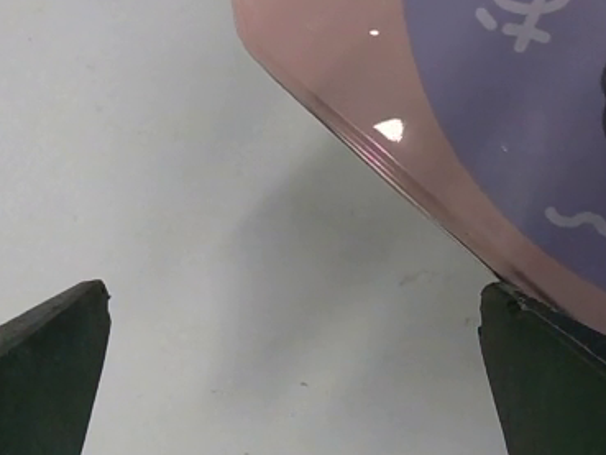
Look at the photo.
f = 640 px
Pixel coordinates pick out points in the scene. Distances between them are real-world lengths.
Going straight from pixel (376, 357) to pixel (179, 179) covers 8.5 cm.
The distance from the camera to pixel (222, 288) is 21.1 cm.
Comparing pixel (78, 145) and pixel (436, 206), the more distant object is pixel (78, 145).
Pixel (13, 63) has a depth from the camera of 21.8 cm.
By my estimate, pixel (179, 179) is 21.0 cm from the camera.
